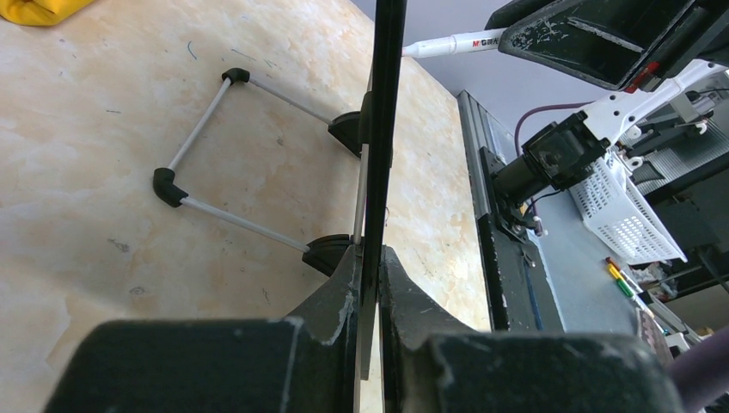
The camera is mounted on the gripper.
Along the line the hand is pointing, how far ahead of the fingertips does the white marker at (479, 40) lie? 11.4 cm.
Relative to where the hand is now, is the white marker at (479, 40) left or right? Right.
